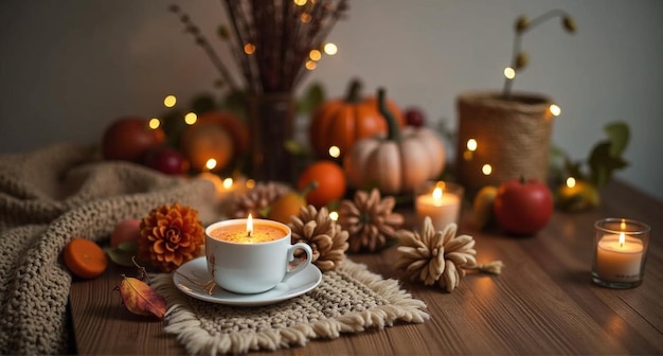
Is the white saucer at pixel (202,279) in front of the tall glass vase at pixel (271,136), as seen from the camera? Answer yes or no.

yes

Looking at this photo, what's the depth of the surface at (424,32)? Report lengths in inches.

It's about 66.0 in away.

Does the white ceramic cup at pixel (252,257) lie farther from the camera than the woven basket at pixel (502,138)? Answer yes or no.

no

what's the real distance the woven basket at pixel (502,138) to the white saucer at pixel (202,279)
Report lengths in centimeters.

Around 51.8 cm, point to point.

